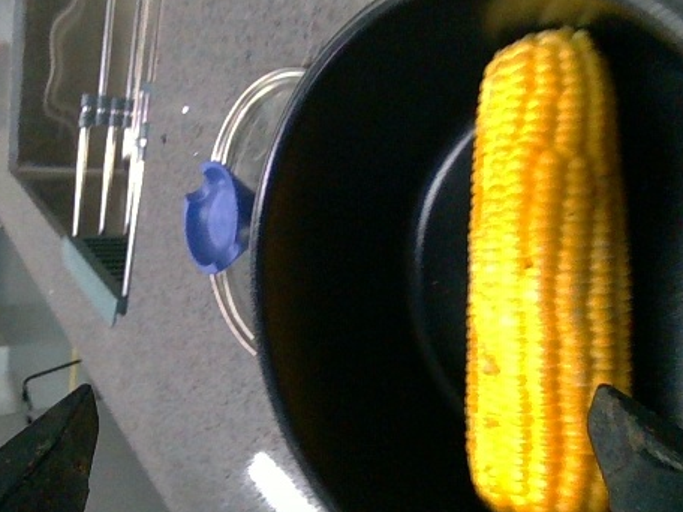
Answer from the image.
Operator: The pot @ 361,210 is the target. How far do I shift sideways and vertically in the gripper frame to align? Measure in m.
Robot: 0.024 m right, 0.031 m down
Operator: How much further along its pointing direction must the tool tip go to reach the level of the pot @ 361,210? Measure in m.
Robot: 0.144 m
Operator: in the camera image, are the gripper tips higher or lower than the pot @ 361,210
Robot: Lower
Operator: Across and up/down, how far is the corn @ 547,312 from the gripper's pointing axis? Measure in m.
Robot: 0.068 m right, 0.027 m down
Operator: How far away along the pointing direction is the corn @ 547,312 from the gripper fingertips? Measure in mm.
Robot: 66 mm
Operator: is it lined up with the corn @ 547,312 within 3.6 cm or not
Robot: Nope
